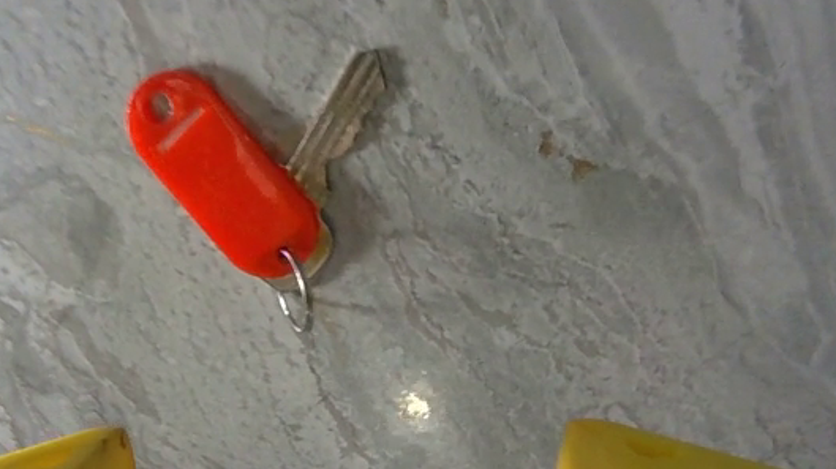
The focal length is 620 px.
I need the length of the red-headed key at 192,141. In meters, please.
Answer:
roughly 0.047 m
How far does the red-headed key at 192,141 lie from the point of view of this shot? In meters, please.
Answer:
roughly 0.123 m
